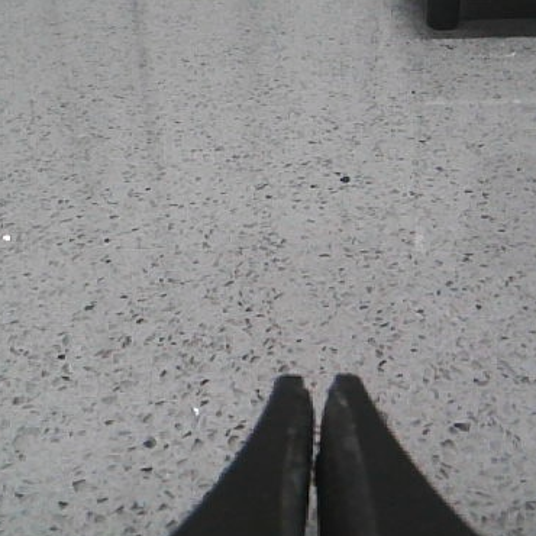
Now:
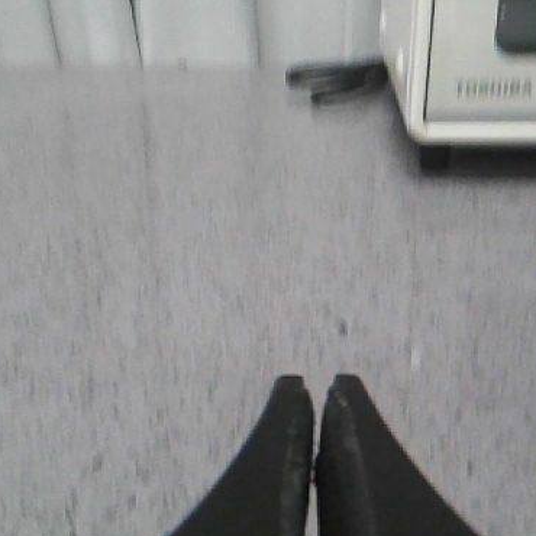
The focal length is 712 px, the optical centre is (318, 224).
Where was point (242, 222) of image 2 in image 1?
[237, 80]
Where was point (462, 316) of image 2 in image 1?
[472, 165]
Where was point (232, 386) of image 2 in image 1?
[229, 234]
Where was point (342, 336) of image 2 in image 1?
[344, 184]
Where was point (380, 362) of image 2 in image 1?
[384, 208]
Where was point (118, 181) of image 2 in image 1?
[104, 43]
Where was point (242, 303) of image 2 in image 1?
[238, 157]
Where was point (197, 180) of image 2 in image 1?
[189, 41]
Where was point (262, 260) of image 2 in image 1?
[259, 116]
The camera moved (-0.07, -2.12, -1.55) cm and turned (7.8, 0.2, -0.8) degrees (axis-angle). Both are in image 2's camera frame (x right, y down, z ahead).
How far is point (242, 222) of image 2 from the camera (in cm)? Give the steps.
In image 1: (237, 80)
Lens distortion: small
Corrected for the turn = (237, 80) rotated by (-7.8, -0.2, 0.8) degrees = (237, 178)
Shift in y = 178 - 222 = -44 px
Pixels from centre = 178 - 224 = -46 px
Depth = (focal length · move down - pixels from centre · move ahead) / shift = (712 · (-2.12) - (-46) · (-1.55)) / (-44) = (-1509.44 - 71.3) / (-44) = -1580.74 / (-44) = 35.9 cm
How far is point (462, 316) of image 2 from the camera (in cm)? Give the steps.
In image 1: (472, 165)
Lens distortion: small
Corrected for the turn = (472, 165) rotated by (-7.8, -0.2, 0.8) degrees = (469, 264)
Shift in y = 264 - 316 = -52 px
Pixels from centre = 264 - 224 = 40 px
Depth = (focal length · move down - pixels from centre · move ahead) / shift = (712 · (-2.12) - 40 · (-1.55)) / (-52) = (-1509.44 - (-62)) / (-52) = -1447.44 / (-52) = 27.8 cm
